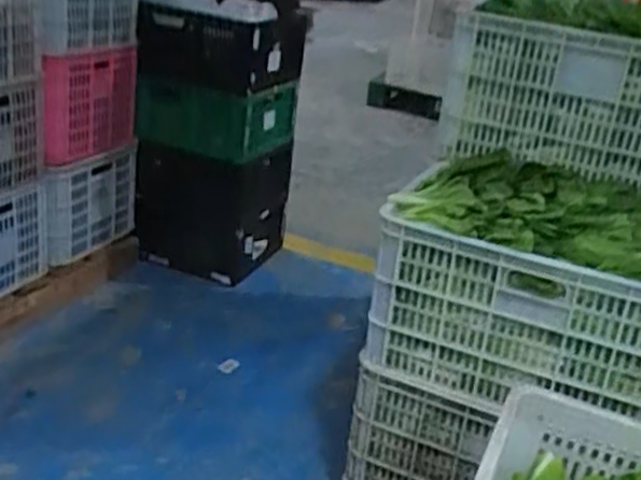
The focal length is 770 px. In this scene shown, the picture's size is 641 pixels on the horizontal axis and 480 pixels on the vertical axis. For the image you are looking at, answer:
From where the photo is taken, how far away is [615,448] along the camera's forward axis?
1006 mm

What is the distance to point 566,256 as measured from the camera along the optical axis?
1.234 m

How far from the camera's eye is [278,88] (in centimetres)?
220.7

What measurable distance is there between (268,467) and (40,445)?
1.672 feet

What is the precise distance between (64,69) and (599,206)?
1.220 m

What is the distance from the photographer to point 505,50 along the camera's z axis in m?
1.439

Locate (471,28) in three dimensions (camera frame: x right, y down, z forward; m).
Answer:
(0.294, -0.412, 1.498)

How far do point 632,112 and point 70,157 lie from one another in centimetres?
135.9

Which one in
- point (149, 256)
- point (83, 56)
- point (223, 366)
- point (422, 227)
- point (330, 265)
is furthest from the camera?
point (330, 265)

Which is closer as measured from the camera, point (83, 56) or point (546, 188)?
point (546, 188)

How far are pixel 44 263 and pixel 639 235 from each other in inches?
58.99

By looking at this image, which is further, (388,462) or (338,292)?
(338,292)

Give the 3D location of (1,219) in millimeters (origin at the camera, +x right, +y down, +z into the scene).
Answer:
(-758, -50, 1870)

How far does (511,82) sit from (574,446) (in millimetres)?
744

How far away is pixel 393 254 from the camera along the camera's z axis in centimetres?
134.3

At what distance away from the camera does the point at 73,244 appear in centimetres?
214.3

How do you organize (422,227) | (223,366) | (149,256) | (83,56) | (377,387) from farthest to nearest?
(149,256)
(223,366)
(83,56)
(377,387)
(422,227)

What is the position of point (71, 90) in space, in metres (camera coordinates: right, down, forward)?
(-0.587, -0.352, 1.849)

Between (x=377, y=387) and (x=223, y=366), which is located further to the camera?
(x=223, y=366)

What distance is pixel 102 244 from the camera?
2.358m

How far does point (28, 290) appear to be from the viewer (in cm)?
199.5

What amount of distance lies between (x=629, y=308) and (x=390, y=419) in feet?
1.669

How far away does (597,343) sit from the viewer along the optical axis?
124.7 cm
